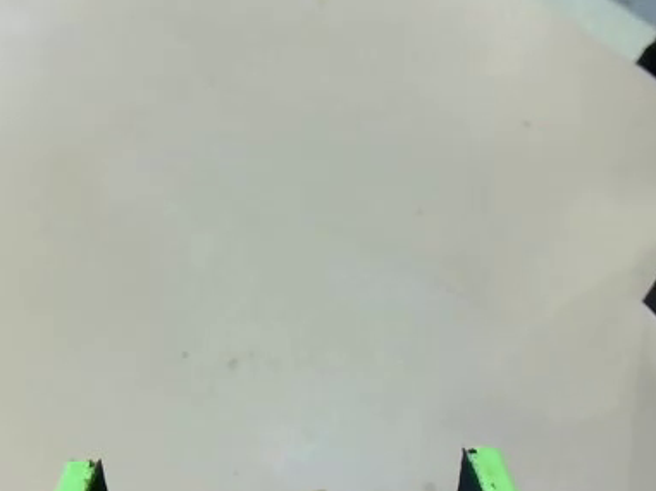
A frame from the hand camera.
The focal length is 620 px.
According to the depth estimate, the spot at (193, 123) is 38cm from the camera.
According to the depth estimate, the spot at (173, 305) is 32cm from the camera.
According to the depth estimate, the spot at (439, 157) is 34cm from the camera.
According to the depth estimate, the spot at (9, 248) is 36cm from the camera.
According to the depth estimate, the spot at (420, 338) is 29cm from the camera.
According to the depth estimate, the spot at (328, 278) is 32cm from the camera.
